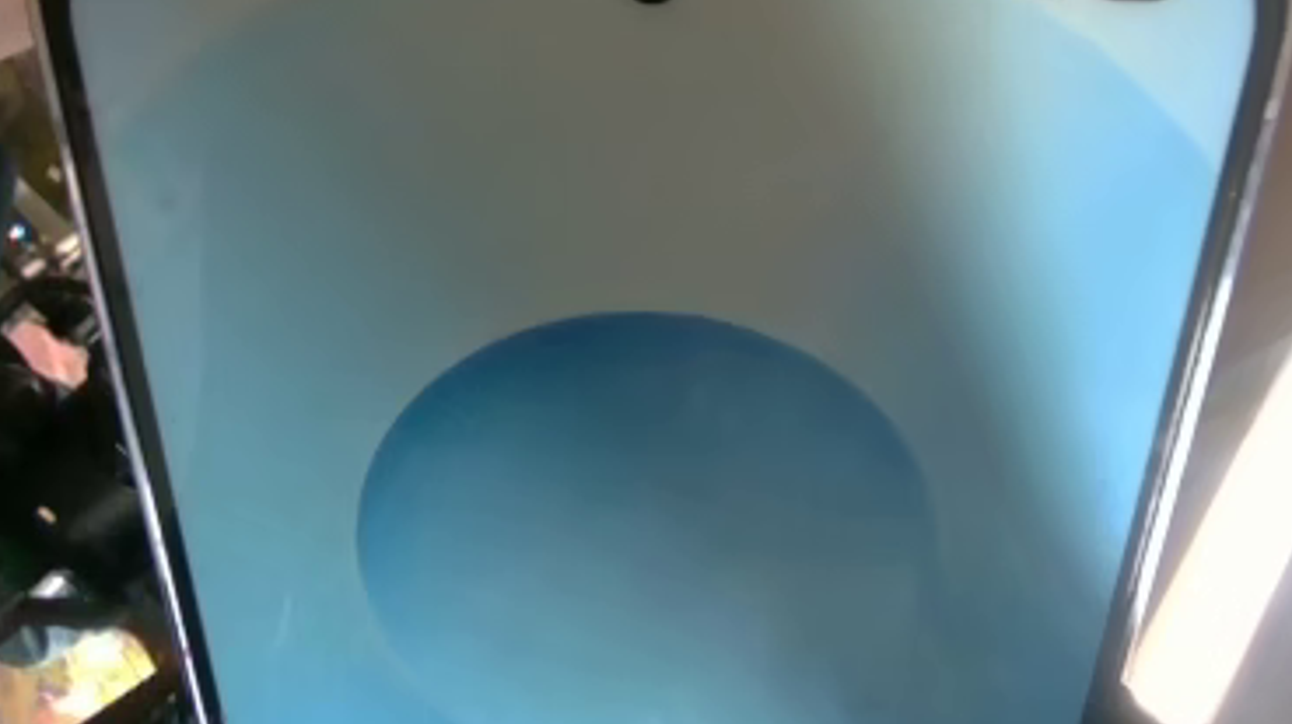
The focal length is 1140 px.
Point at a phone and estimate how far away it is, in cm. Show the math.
Pixel: (660, 190)
Edges: (127, 407), (1192, 407)
Span in the image = 1192 - 127 = 1065 px
Real span: about 7.1 cm
Depth = focal length * real span / span in the image = 1140 * 7.1 / 1065 = 7.6 cm
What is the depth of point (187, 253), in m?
0.07
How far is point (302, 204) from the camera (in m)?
0.07
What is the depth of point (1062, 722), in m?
0.09
